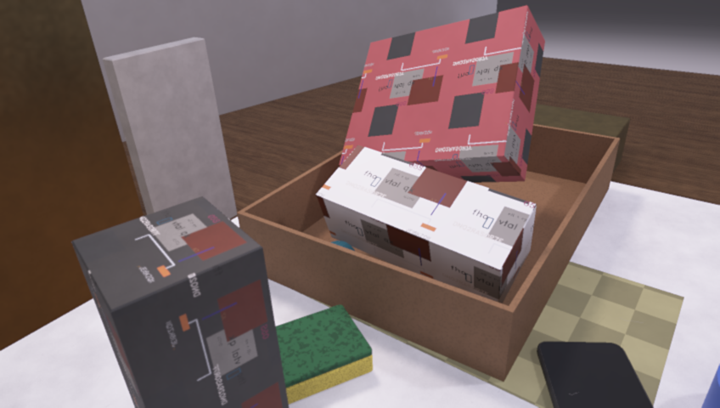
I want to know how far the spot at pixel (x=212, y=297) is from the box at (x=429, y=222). I'd say 252 millimeters.
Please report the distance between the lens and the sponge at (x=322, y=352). 425 millimeters.
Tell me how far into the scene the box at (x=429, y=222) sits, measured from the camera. It's about 459 millimeters away.
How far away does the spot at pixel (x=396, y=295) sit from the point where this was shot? Estimated at 452 millimeters.
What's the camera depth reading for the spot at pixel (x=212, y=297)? 249 millimeters.
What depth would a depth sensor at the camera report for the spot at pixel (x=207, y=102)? It's 2084 millimeters away.
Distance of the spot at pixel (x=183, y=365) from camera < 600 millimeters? yep
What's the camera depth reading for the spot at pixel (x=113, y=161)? About 1449 millimeters from the camera.
